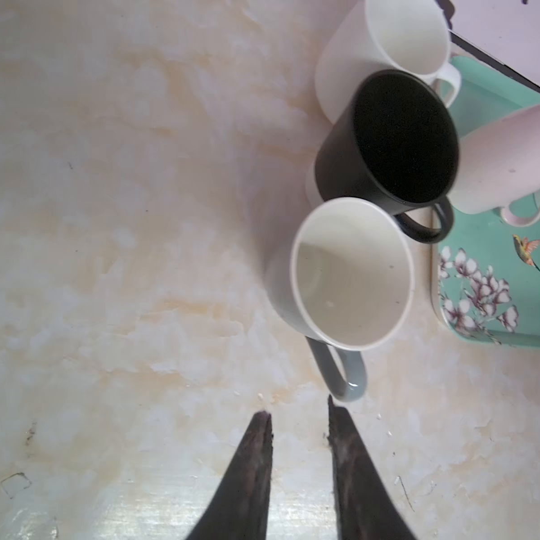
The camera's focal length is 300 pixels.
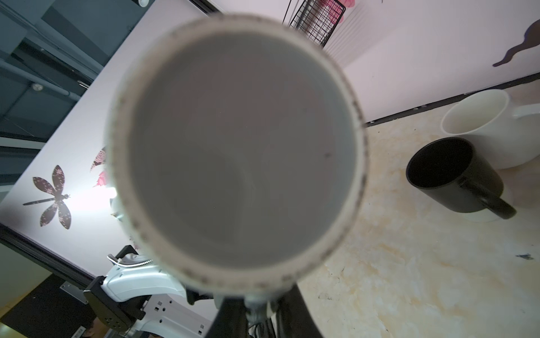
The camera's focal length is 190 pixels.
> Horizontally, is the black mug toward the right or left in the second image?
right
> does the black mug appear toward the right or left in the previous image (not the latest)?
right
